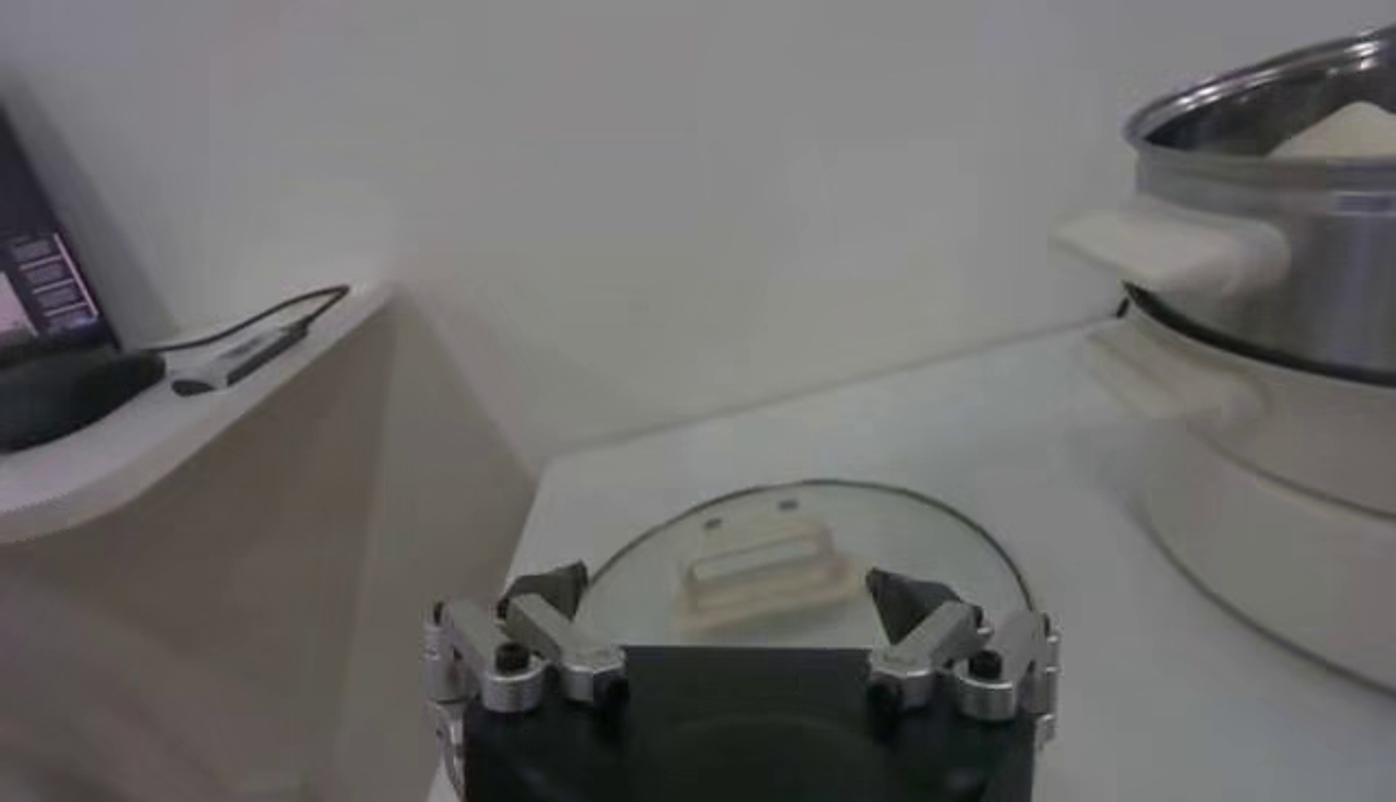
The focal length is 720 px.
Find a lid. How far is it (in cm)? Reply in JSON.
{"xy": [744, 574], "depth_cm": 38.7}
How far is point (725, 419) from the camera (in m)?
0.650
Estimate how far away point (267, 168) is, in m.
0.561
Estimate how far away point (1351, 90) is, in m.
0.353
